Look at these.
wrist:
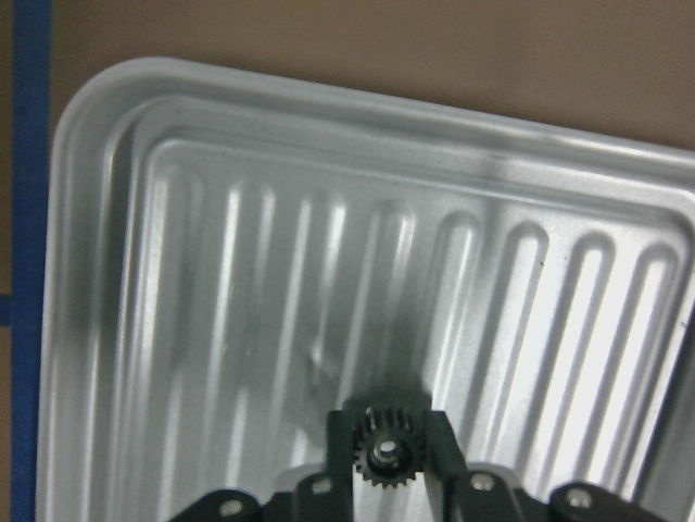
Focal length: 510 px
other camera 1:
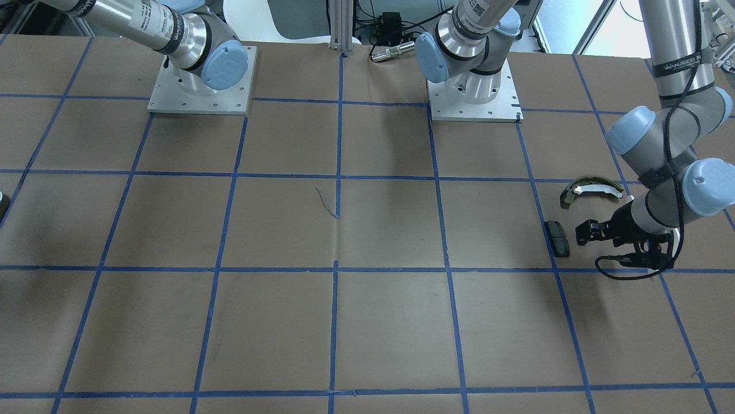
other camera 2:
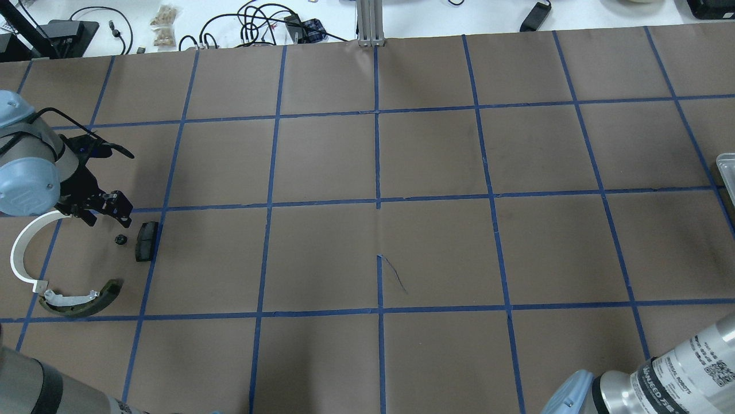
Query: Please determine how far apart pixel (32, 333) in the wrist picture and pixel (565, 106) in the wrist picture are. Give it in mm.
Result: 170
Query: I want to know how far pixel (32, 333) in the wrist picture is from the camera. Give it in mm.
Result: 151
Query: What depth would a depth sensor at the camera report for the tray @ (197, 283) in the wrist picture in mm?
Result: 149
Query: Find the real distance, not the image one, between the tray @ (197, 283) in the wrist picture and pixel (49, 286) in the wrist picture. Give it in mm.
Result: 40
